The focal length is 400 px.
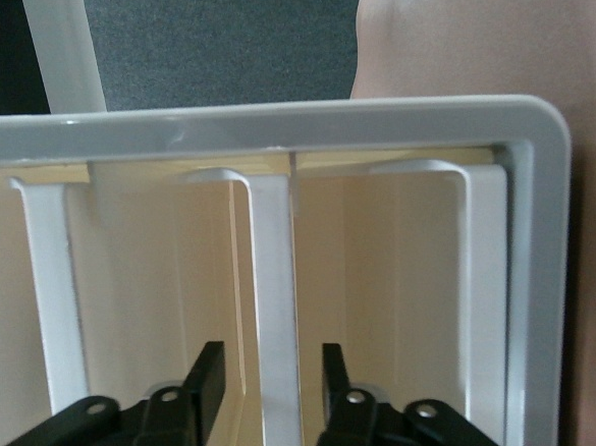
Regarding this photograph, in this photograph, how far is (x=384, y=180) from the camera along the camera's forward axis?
0.782 feet

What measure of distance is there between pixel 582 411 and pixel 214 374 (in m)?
0.12

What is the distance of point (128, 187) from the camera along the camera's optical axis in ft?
0.50

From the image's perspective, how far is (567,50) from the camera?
4.79 inches

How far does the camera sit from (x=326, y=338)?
0.38 meters

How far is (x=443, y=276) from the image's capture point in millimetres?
146

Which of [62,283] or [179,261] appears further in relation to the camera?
[179,261]

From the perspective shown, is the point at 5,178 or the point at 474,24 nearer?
the point at 5,178

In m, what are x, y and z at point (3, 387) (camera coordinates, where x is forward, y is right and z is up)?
(0.175, -0.133, -0.074)

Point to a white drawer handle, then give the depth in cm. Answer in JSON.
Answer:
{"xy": [275, 285], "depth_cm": 11.5}

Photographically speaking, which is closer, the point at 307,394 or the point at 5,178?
the point at 5,178

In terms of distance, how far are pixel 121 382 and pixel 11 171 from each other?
0.08 meters

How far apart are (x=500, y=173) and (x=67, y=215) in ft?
0.43

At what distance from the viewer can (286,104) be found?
109mm

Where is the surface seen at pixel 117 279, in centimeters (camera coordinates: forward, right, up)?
(14.6, -6.7, -2.1)

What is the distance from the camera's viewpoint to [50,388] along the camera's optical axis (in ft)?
0.40

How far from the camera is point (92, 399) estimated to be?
10.9 centimetres
